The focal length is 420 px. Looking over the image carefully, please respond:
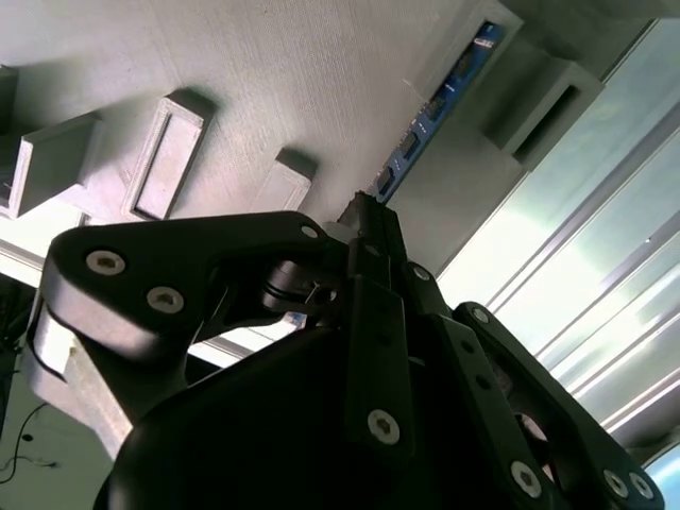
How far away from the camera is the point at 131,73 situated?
6.38 inches

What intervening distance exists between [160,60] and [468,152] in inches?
4.97

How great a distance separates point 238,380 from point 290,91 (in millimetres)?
125

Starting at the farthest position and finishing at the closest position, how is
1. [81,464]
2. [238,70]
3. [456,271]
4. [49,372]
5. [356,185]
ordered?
[81,464] → [456,271] → [356,185] → [238,70] → [49,372]

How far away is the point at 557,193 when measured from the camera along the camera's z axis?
185mm

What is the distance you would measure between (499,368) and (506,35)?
0.328 ft

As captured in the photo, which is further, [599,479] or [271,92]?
[271,92]

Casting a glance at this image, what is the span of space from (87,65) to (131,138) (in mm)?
30

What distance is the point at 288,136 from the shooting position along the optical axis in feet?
0.565

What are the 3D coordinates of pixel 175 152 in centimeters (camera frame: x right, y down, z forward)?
(-6.5, -4.0, 16.8)

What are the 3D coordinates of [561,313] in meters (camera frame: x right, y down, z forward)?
(0.116, 0.033, 0.218)

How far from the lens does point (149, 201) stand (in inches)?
7.07

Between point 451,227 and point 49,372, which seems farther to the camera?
point 451,227

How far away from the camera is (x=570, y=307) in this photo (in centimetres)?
21.6

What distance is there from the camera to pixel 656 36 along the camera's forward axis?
0.153 metres

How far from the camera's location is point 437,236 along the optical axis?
0.637ft

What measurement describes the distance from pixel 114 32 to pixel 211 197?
7.1 cm

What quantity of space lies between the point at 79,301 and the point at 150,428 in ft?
0.086

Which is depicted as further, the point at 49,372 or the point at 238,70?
the point at 238,70

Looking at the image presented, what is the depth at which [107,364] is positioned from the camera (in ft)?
0.230

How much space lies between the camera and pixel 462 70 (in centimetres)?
13.6

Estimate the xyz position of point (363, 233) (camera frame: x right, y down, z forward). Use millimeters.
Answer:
(8, -6, 136)

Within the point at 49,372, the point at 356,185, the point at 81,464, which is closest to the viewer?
the point at 49,372
